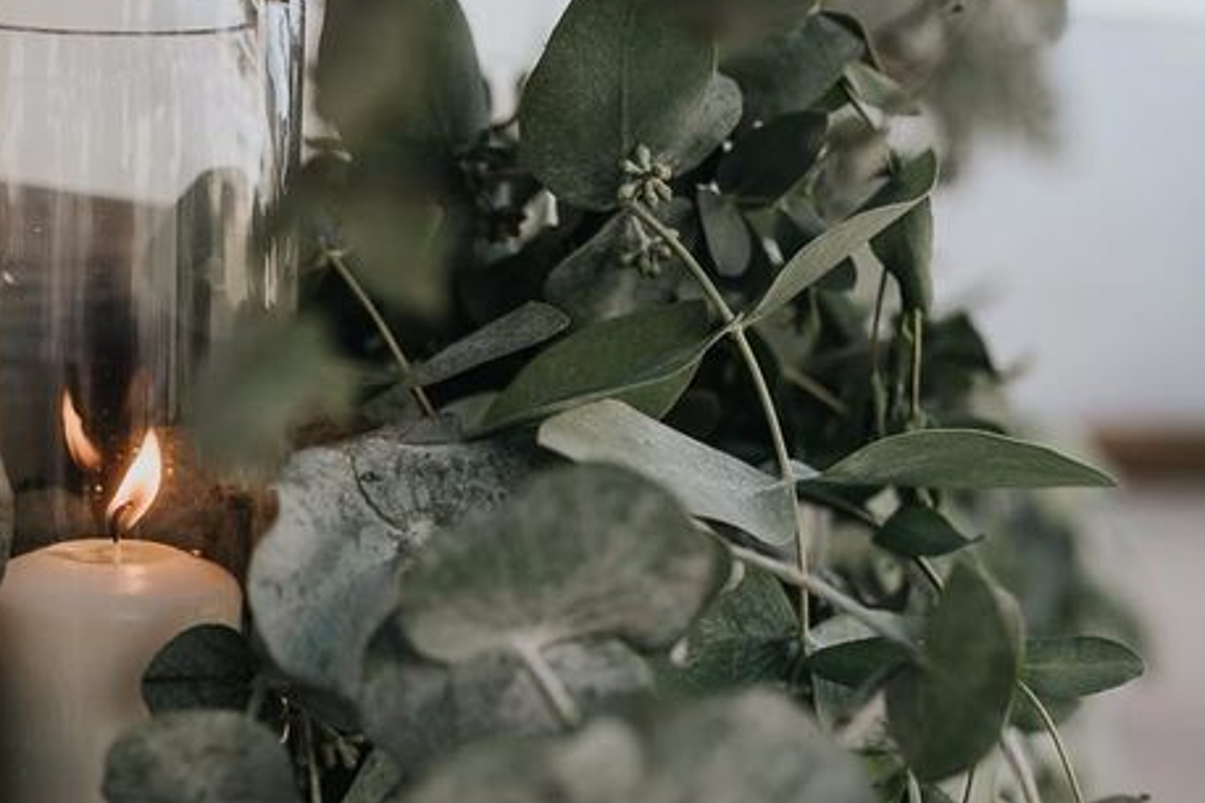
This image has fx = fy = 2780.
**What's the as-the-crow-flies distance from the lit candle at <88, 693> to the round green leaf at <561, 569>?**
About 18.4 cm, straight-line.

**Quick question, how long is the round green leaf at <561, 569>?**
6.6 cm.

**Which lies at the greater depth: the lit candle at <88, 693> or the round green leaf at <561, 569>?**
It would be the lit candle.

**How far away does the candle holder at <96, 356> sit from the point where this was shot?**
It's roughly 74.2 cm from the lens.

